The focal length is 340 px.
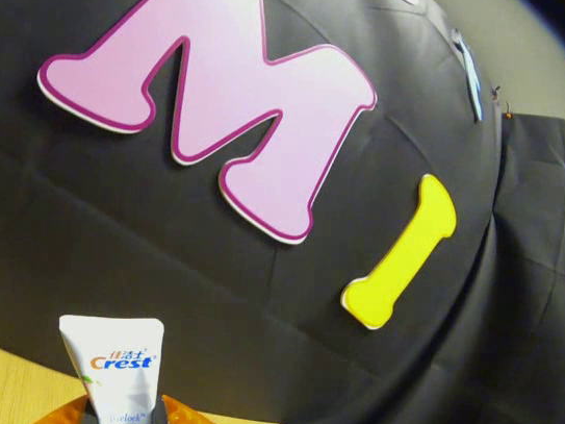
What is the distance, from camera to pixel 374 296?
0.560 metres

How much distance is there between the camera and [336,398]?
627mm

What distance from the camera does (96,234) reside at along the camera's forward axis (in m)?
0.294

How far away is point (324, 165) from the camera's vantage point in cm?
43.4

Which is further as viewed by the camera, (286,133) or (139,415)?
(286,133)

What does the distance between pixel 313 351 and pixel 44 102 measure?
0.550 m

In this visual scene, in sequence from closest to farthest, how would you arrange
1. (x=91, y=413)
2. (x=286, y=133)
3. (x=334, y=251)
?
(x=91, y=413) → (x=286, y=133) → (x=334, y=251)

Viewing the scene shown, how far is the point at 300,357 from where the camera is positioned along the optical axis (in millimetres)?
512

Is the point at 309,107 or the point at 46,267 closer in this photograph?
the point at 46,267

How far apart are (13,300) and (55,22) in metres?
0.349

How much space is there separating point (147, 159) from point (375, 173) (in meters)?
0.334

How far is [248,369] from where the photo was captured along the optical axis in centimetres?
45.9

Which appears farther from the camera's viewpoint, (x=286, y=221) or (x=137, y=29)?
(x=286, y=221)

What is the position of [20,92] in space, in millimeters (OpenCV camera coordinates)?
(-220, -139, 219)

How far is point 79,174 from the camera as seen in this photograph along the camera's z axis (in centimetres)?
27.1

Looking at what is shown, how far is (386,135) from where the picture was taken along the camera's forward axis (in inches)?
19.76

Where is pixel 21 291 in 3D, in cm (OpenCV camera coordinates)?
(-27.1, 9.5, 26.3)

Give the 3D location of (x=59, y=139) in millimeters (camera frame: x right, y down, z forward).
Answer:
(-197, -85, 252)

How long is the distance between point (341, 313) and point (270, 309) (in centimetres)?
15.1

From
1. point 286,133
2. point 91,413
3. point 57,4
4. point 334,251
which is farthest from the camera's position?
point 334,251

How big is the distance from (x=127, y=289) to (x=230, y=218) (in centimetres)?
14.8

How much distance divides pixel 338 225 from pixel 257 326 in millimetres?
194

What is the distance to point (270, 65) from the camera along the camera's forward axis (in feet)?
1.196
